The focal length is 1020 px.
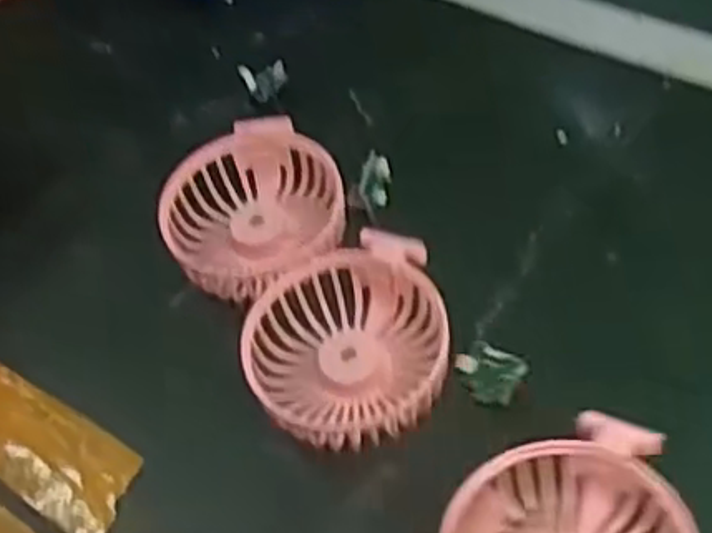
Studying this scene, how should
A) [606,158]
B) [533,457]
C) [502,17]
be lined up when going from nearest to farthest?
[533,457] < [606,158] < [502,17]

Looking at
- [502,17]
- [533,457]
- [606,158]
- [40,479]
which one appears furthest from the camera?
[502,17]

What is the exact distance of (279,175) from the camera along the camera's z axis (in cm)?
53.0

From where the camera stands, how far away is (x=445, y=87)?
1.863 feet

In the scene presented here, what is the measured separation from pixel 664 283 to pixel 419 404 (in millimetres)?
131

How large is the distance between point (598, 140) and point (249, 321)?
0.205 meters

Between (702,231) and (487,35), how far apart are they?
17.3cm

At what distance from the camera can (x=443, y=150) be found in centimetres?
54.1

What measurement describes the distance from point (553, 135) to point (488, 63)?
0.064 m

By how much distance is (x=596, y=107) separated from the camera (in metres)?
0.537

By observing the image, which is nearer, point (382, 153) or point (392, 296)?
point (392, 296)

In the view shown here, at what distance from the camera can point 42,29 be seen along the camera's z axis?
632mm

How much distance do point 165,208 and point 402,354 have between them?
0.457 ft

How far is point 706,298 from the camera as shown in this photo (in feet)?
1.501

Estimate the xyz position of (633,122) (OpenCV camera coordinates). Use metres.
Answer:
(0.142, -0.074, 0.529)

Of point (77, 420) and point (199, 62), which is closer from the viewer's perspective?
point (77, 420)

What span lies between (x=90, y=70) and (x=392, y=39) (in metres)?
0.178

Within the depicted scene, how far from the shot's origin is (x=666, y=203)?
1.628 feet

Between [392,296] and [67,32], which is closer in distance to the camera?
[392,296]

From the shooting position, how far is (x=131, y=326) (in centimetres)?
48.4

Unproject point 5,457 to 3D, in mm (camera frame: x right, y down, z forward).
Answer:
(-160, 87, 463)

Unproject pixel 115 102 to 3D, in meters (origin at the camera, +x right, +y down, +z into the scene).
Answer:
(-0.138, -0.094, 0.590)

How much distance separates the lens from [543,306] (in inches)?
18.61
